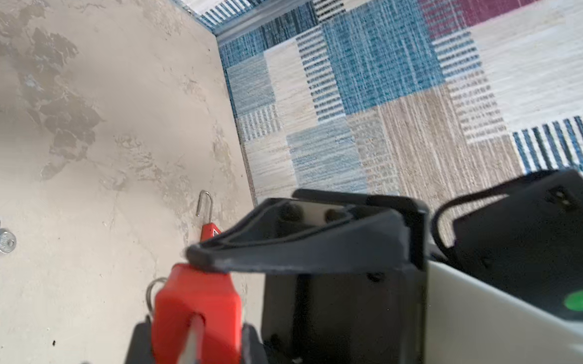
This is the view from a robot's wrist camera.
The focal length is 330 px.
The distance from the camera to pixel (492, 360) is 0.140 m.
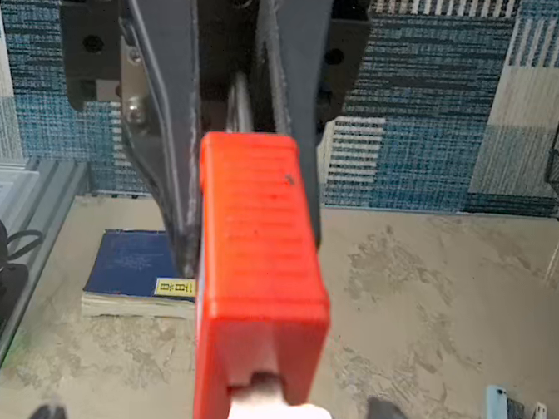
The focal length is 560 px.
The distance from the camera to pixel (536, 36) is 0.744 m.
